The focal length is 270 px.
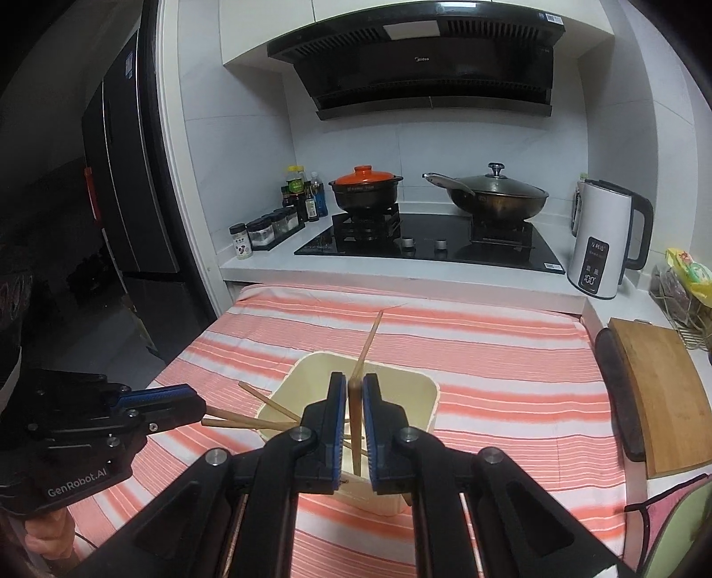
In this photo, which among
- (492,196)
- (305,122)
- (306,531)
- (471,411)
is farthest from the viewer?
(305,122)

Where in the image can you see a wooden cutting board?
(663, 396)

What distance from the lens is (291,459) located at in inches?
2.73

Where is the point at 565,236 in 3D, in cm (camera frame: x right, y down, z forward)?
(75.0, -24.8, 71.5)

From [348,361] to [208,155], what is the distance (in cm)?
80.6

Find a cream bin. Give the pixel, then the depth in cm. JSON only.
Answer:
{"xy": [430, 394], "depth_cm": 26.5}

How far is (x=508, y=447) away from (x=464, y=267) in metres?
0.423

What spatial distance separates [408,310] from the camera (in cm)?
56.5

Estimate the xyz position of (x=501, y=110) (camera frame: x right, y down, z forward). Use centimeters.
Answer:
(55.5, -73.0, 69.6)

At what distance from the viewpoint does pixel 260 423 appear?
9.17 inches

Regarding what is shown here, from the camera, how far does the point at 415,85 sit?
680 millimetres

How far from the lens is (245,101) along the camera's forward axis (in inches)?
29.64

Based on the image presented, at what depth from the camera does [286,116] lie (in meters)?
0.985

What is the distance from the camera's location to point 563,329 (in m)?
0.434

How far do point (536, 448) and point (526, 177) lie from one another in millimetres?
973

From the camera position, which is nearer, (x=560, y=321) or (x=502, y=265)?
(x=560, y=321)

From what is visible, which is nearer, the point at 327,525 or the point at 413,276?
the point at 327,525

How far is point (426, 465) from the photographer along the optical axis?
6.4cm

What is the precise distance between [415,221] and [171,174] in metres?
0.830
